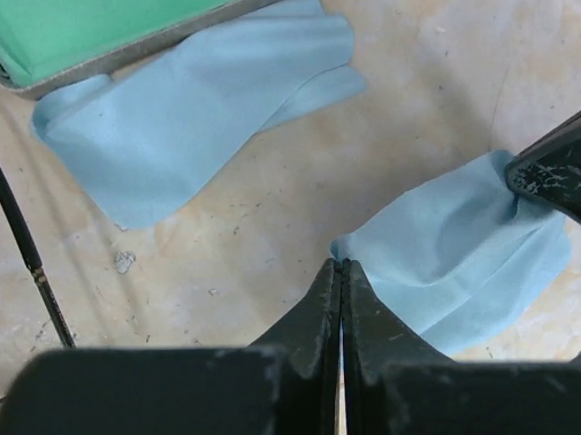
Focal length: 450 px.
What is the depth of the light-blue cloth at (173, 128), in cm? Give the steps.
True span: about 12.4 cm
Endpoints: (70, 171), (351, 56)
Apparent span = sqrt((351 - 70)^2 + (171 - 56)^2) = 304 px
Depth = focal length * true span / apparent span = 450 * 12.4 / 304 = 18.4 cm
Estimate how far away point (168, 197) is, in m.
0.178
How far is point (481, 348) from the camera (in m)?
0.222
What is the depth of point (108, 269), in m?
0.186
